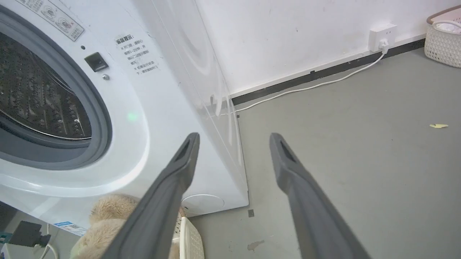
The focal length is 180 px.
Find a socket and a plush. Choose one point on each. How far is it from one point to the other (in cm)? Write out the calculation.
Socket: at (381, 32), depth ≈ 68.5 cm
Plush: at (114, 207), depth ≈ 38.6 cm
Gap in the image plane ≈ 104.2 cm
Depth gap = 68.5 − 38.6 = 29.9 cm
Straight-line distance = √(gap in the image plane² + depth gap²) = √(104.2² + 29.9²) = 108.4 cm
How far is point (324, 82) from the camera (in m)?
0.782
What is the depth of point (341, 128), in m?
0.598
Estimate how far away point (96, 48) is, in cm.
22.2
